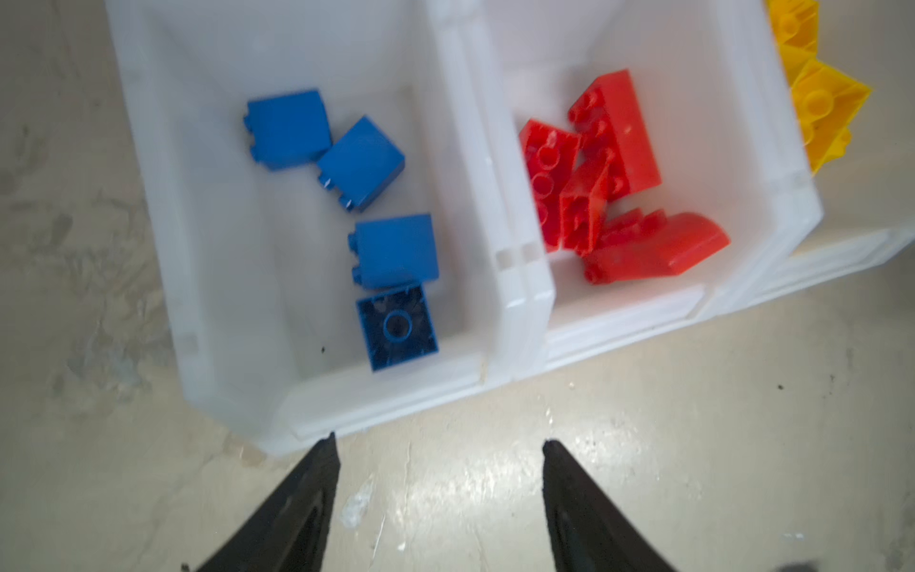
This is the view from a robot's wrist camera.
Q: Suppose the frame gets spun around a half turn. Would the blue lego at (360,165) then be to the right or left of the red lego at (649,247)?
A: right
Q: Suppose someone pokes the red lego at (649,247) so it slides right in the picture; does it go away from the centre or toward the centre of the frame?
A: away from the centre
